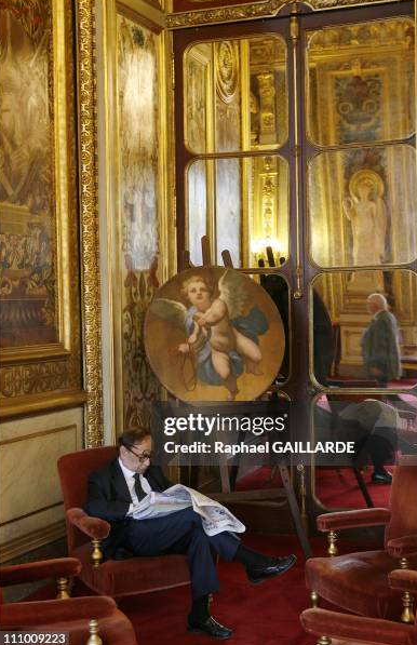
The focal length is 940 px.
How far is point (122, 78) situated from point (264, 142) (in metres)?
0.94

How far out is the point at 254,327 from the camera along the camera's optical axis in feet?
16.6

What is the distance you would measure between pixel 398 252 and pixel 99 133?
6.02 ft

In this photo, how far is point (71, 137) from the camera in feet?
16.9

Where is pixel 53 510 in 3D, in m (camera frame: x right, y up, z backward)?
(-0.82, -0.99, -4.96)

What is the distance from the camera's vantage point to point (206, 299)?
5109 mm

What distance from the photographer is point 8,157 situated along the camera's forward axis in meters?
4.59

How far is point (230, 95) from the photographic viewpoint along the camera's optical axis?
581cm

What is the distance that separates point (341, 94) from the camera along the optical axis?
18.3ft

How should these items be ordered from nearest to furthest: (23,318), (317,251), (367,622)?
(367,622)
(23,318)
(317,251)

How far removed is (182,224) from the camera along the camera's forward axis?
589 centimetres

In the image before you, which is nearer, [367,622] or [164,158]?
[367,622]

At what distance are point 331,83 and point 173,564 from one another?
2965 mm

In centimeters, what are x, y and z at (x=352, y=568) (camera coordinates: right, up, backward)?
(61, -105, -401)

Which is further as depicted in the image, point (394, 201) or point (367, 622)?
point (394, 201)

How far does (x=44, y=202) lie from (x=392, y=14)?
229 centimetres

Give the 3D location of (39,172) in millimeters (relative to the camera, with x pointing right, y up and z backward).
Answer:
(-876, 778, -4879)

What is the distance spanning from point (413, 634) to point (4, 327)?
2520mm

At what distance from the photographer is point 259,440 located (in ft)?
18.4

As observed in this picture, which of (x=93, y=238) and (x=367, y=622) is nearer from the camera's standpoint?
(x=367, y=622)

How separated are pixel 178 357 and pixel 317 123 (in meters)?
1.67

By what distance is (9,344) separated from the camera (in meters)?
4.63

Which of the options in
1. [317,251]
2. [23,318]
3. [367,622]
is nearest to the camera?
[367,622]
